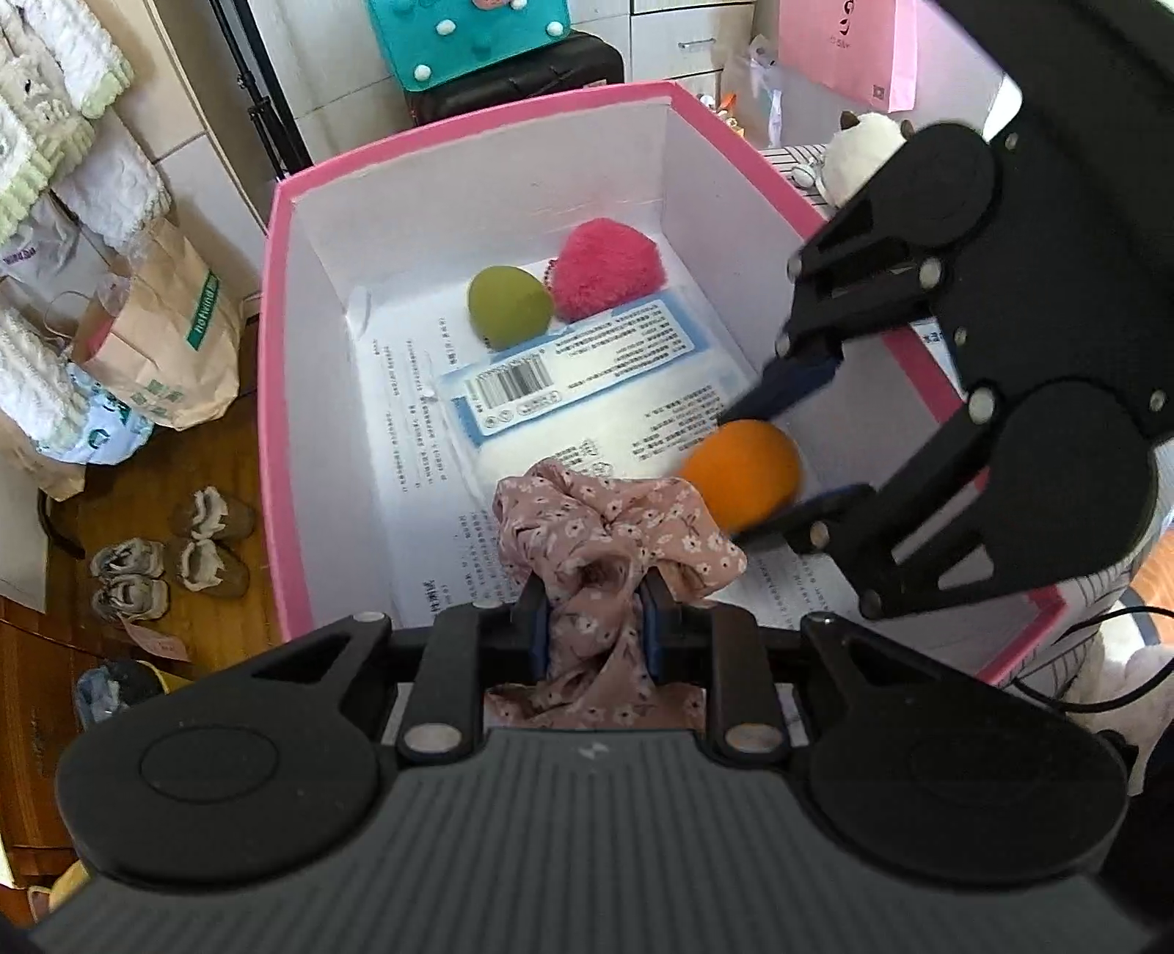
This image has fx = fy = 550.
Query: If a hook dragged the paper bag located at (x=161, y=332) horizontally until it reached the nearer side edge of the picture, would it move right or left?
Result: left
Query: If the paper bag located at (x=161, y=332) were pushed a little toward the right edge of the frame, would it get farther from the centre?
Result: no
